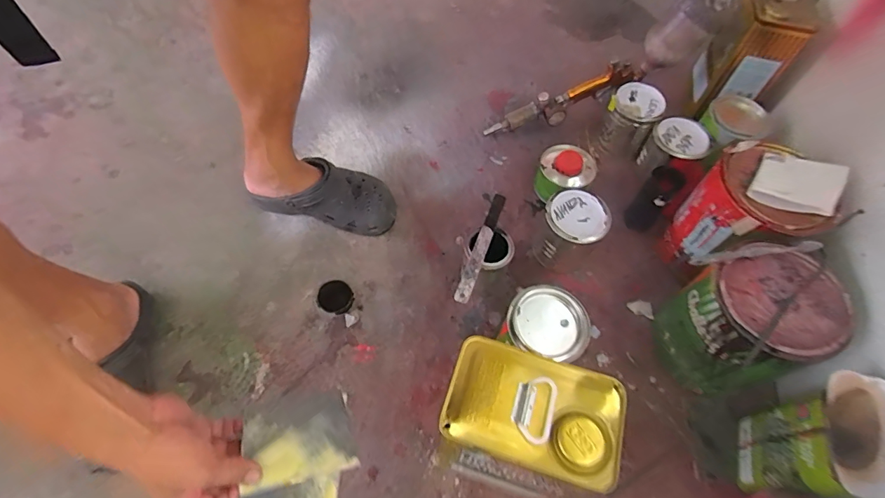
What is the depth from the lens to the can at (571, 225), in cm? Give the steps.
Edge pixels: (599, 196), (536, 261)
True size parallel to the image plane ≈ 15.1 cm
Size in pixels = √((599 - 536)² + (261 - 196)²) = 91 px
Focal length ≈ 460 px
Distance from the camera = focal length × true size / size in pixels = 460 × 15.1 / 91 = 76.3 cm
